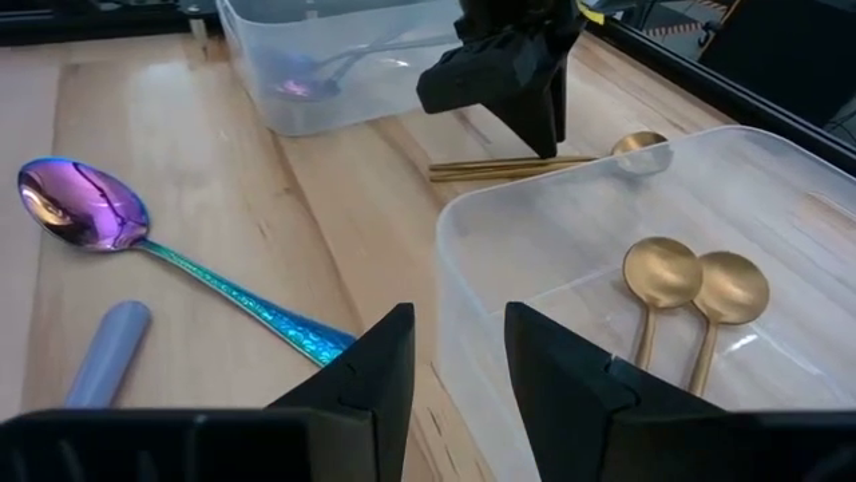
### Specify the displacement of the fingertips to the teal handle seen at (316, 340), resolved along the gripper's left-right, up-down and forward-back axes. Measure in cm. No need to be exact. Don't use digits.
Six centimetres to the left, six centimetres down and eight centimetres forward.

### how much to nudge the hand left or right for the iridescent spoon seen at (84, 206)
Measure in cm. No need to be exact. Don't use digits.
Eighteen centimetres to the left.

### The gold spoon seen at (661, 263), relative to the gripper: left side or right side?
Right.

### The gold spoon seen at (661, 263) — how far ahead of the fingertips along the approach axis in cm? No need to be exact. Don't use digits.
Eleven centimetres.

